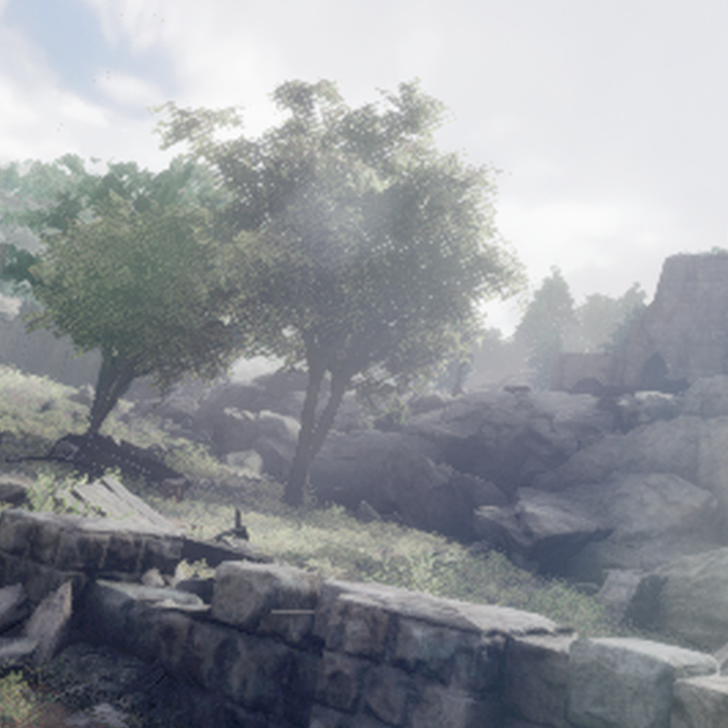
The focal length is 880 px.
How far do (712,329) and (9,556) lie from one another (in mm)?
43983

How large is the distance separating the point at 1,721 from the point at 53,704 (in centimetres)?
59

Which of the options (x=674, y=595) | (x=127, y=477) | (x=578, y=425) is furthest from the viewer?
(x=578, y=425)

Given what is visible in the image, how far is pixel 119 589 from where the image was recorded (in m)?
8.95

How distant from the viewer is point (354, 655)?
6.56 metres

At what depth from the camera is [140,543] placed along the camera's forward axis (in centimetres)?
963

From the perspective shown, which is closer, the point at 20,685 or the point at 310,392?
the point at 20,685

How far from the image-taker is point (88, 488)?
15.6 metres

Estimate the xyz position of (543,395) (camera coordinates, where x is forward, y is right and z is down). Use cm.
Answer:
(3573, 743, 112)

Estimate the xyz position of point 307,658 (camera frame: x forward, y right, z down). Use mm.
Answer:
(7288, -344, 2123)

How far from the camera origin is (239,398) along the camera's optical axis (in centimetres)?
5469

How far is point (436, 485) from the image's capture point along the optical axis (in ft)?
97.6

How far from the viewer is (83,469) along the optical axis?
956 inches

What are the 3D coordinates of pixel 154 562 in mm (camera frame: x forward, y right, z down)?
(9772, -1996, 1866)

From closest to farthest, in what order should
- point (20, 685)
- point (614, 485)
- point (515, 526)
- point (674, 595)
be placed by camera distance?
point (20, 685), point (674, 595), point (515, 526), point (614, 485)

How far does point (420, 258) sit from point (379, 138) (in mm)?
3968

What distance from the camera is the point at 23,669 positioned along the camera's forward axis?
8.29m

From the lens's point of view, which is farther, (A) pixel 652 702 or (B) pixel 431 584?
(B) pixel 431 584

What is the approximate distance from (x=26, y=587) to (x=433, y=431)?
2644cm

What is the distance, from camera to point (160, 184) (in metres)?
44.7

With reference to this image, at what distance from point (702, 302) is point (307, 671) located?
1787 inches

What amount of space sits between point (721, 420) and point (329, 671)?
23639 mm

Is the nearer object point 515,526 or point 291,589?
point 291,589
